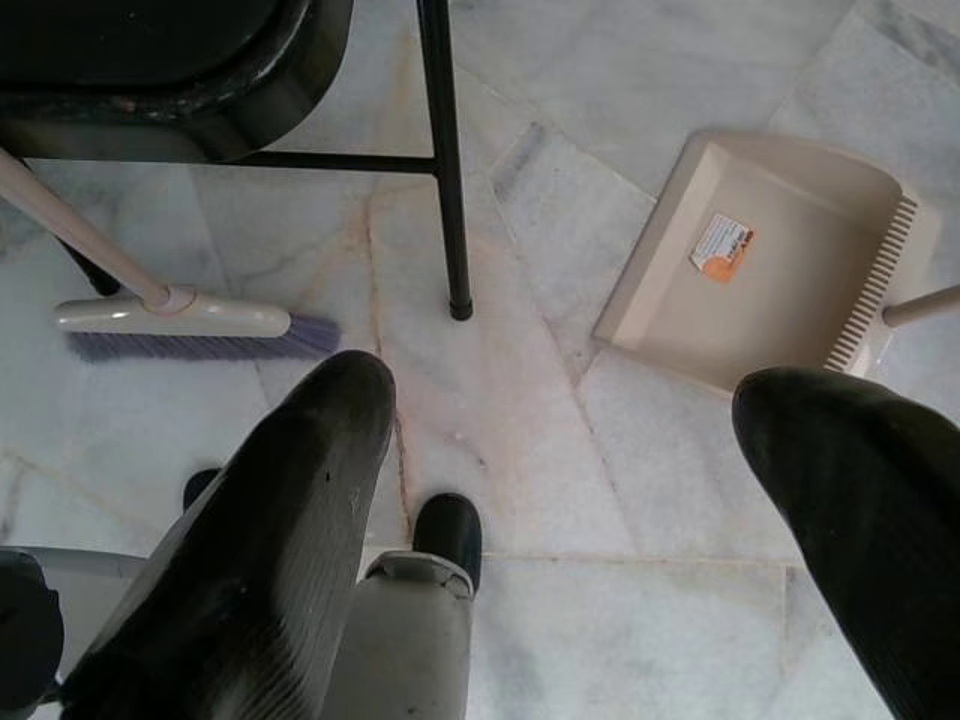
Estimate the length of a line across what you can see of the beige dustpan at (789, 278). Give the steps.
Real size ≈ 25.2 cm
Edge pixels: (652, 211), (891, 328)
Size in pixels = √((891 - 652)² + (328 - 211)²) = 266 px
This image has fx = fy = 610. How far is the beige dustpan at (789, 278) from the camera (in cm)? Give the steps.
Distance = focal length × real size / size in pixels = 610 × 25.2 / 266 = 57.8 cm
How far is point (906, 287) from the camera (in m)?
0.547
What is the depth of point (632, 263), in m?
0.653
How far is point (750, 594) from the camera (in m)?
0.622
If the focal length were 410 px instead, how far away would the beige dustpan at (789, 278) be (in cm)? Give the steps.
Distance = focal length × real size / size in pixels = 410 × 25.2 / 266 = 38.8 cm
